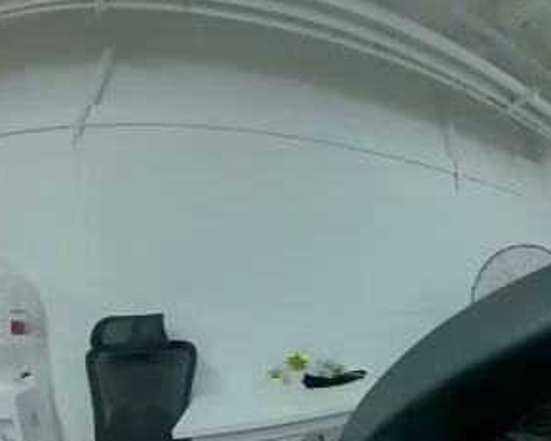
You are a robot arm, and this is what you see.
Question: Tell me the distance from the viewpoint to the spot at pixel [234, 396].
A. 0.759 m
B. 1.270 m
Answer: B.

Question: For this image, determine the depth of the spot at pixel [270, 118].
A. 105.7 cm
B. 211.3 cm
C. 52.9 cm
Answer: B.

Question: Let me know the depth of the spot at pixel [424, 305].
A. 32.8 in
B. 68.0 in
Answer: B.

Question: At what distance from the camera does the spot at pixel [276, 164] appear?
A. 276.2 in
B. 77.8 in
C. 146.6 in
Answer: B.

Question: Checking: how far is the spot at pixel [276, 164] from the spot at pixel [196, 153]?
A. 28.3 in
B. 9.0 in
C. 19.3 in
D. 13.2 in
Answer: C.

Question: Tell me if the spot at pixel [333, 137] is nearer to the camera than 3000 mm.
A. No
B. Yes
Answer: B.

